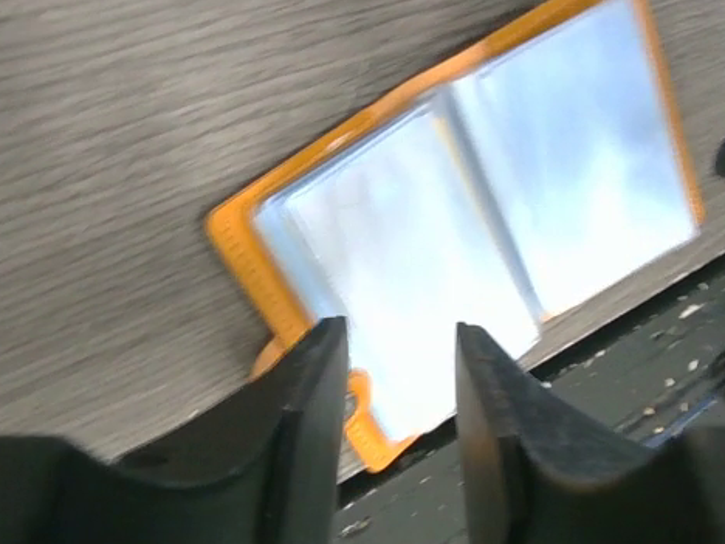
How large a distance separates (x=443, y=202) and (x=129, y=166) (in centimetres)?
9.0

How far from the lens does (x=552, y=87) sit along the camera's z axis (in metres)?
0.21

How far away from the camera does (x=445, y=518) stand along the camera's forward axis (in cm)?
24.8

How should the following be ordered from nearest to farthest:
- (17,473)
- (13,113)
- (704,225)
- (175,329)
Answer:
(17,473)
(13,113)
(175,329)
(704,225)

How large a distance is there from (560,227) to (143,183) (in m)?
0.14

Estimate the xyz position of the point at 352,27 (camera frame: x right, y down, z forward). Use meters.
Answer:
(-0.003, -0.070, 0.190)

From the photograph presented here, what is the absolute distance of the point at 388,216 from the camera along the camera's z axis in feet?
0.65

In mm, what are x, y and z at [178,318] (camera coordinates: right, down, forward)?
(-49, 12, 185)

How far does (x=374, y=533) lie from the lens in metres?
0.23

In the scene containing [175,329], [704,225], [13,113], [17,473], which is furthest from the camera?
[704,225]

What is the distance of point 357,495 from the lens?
0.23m

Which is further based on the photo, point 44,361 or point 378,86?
point 378,86

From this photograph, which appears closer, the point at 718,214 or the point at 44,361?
the point at 44,361

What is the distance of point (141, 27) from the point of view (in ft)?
0.54

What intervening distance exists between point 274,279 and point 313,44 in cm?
6.7

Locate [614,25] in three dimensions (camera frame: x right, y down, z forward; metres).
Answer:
(0.087, -0.085, 0.222)

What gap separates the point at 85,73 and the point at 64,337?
0.07 meters

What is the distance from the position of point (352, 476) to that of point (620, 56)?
171 mm

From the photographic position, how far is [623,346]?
10.94 inches

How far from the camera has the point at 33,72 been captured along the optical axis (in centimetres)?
15.7

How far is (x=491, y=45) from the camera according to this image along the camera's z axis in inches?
8.20

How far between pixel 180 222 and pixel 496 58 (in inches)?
4.23

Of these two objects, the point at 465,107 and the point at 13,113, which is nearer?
the point at 13,113
